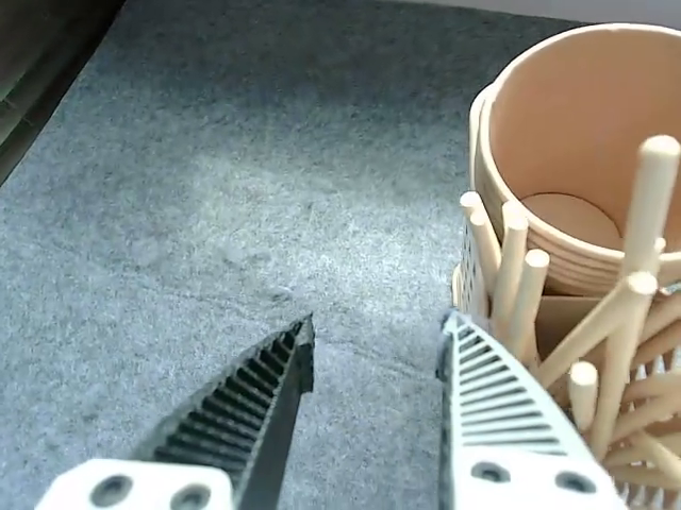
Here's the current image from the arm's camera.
camera-to-spot at 419,239 distance (inches): 11.7
the spot at 419,239 to the spot at 351,293 dist (inches): 2.1
the spot at 163,248 to the spot at 608,35 straight line (inches): 10.9
the spot at 608,35 vs the spot at 163,248 nearer: spot at 608,35
